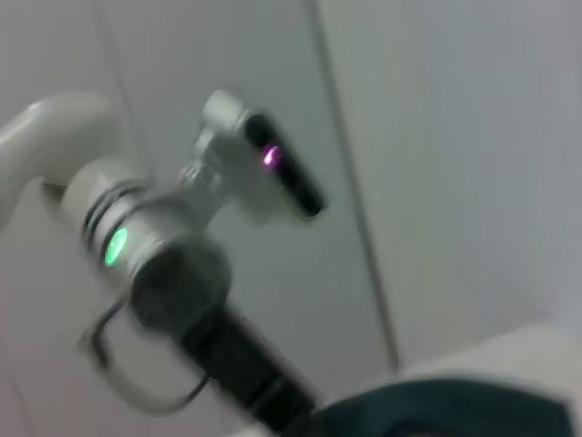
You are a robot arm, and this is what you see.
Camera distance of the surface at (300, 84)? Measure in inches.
51.2

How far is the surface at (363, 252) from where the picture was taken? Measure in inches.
54.3

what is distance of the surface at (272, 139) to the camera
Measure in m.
0.441

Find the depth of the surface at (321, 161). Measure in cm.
133.1

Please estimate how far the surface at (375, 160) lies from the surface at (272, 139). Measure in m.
0.706

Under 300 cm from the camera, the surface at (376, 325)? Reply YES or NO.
YES

